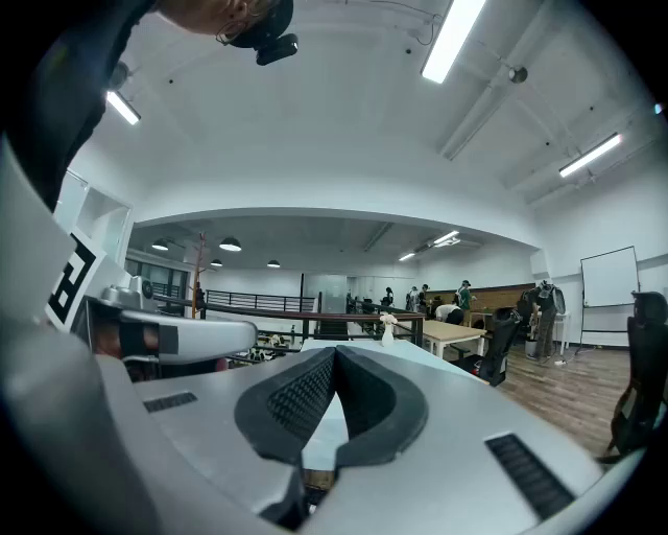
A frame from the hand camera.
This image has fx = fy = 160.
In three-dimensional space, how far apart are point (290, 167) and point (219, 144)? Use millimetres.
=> Point (219, 144) lies at a distance from point (290, 167) of about 1412 millimetres.
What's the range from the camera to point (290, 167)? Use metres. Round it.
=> Along the camera's viewing axis, point (290, 167) is 1.75 metres out.
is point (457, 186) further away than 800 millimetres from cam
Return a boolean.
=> True
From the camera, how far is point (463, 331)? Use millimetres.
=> Point (463, 331) has a depth from the camera of 1641 millimetres.
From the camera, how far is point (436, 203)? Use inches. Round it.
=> Point (436, 203) has a depth from the camera of 71 inches.
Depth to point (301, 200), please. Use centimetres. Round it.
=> Point (301, 200) sits 170 centimetres from the camera.
